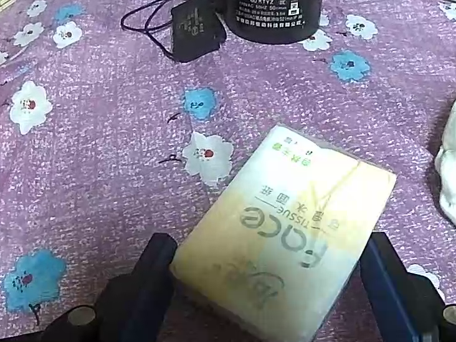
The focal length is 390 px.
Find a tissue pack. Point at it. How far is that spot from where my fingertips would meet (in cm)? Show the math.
Where the fingertips would meet: at (266, 240), depth ~ 13.1 cm
Tissue pack: at (288, 231), depth ~ 10.9 cm
Ahead = object depth - fingertip depth = 10.9 - 13.1 = -2.2 cm
Right of the fingertips ~ 0.6 cm
Down from the fingertips ~ -0.8 cm
Total distance = sqrt(ahead**2 + right**2 + down**2) = sqrt((-2.2)**2 + 0.6**2 + (-0.8)**2) = 2.4 cm
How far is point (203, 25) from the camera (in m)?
0.19
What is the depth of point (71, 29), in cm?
20.3
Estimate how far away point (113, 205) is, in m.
0.14
